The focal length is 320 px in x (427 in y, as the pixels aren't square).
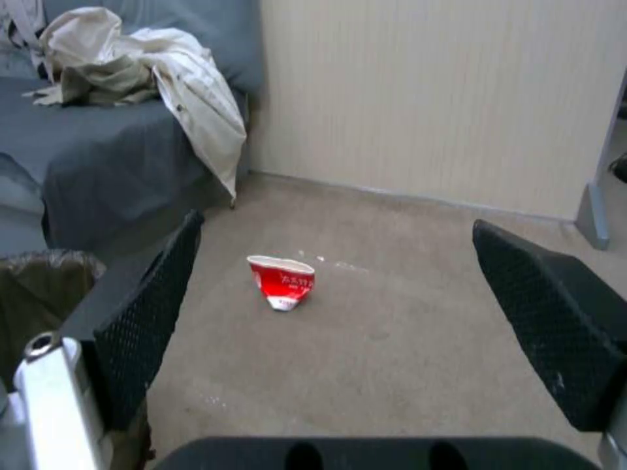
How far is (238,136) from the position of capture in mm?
1017

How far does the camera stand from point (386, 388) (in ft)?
1.817

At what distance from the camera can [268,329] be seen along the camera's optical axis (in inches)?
26.17

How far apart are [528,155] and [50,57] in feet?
5.208

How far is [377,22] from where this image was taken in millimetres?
1024

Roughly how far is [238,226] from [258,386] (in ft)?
1.708

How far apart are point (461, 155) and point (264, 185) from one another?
0.710 meters

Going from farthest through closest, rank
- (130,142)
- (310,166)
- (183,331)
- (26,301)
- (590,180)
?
1. (310,166)
2. (590,180)
3. (130,142)
4. (183,331)
5. (26,301)

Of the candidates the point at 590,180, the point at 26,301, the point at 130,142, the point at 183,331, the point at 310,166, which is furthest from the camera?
the point at 310,166

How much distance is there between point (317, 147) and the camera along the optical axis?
4.023 ft

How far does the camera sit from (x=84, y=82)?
0.889 m

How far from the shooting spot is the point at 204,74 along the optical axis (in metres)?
0.976

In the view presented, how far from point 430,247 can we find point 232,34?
81.4cm

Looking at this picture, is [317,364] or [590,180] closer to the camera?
[317,364]

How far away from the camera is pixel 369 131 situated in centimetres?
113.9

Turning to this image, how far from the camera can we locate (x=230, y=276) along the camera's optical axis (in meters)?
0.816

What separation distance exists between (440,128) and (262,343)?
0.790 metres

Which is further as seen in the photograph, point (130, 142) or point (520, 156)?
point (520, 156)

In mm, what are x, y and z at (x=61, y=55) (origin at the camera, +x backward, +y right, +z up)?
(-1070, -845, 448)

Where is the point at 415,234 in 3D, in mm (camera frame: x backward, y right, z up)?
(-958, 304, -2)

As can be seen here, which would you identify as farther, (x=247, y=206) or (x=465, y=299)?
(x=247, y=206)

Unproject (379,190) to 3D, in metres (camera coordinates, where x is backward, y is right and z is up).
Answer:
(-1.192, 0.244, 0.121)

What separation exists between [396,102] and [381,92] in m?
0.057
